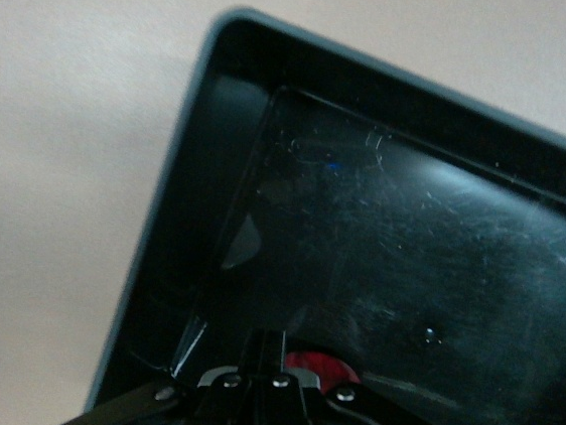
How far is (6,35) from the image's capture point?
0.26 metres

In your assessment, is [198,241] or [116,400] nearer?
[116,400]

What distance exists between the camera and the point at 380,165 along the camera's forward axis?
0.23m

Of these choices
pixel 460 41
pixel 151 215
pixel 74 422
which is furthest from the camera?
pixel 460 41

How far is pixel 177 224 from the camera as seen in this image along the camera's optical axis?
0.599ft

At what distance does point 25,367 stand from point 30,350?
1.5 cm

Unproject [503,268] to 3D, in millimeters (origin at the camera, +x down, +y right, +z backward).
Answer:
(34, 134, -233)

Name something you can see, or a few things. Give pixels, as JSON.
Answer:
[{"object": "apple", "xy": [316, 366]}]

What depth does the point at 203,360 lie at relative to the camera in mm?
275

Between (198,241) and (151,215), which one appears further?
(198,241)

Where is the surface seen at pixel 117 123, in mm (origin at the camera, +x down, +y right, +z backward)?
(-59, -110, -260)

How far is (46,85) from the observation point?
264mm

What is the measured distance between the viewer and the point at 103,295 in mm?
282

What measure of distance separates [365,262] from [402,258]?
0.076ft

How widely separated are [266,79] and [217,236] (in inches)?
4.02

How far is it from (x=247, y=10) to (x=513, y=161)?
0.478ft

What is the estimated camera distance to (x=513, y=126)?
5.12 inches

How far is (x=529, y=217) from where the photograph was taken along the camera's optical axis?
0.741 feet
